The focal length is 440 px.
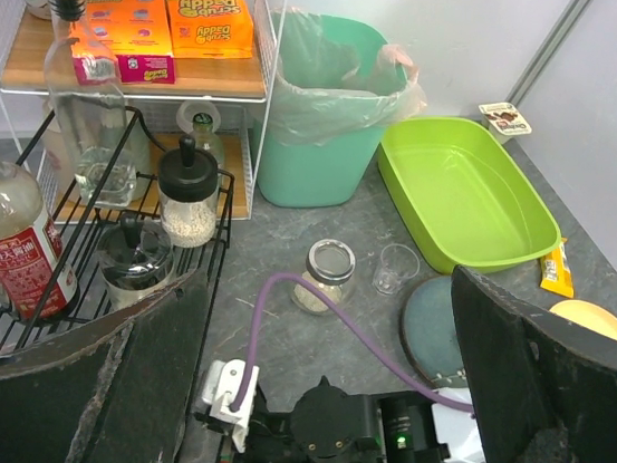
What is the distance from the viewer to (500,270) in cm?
75.9

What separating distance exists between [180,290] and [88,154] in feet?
1.41

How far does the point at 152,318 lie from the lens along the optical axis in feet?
0.35

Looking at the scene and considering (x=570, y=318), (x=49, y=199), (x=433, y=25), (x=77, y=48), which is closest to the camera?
(x=77, y=48)

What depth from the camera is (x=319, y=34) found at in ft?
2.33

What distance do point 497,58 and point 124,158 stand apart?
0.85 m

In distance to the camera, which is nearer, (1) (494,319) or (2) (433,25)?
(1) (494,319)

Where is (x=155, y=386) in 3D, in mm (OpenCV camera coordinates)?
(-36, 37, 107)

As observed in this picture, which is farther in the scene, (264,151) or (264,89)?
(264,151)

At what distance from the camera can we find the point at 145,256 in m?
0.39

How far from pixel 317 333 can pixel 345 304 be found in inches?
2.64

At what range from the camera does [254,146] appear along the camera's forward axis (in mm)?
689

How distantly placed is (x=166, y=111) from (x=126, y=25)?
10.07 inches

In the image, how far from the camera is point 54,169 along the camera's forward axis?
2.074 feet

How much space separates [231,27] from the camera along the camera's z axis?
1.874ft

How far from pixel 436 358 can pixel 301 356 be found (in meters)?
0.21

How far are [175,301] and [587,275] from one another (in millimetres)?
923

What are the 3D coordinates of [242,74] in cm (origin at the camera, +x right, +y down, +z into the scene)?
(-8.6, -20.6, 57.2)

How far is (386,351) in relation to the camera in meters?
0.65

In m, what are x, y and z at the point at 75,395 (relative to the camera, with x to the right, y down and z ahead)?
(-0.039, 0.027, 0.075)

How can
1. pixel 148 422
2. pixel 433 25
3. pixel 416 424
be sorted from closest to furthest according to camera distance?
pixel 148 422, pixel 416 424, pixel 433 25

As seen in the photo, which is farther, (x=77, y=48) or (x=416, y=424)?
(x=77, y=48)

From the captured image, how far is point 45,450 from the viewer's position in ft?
0.23
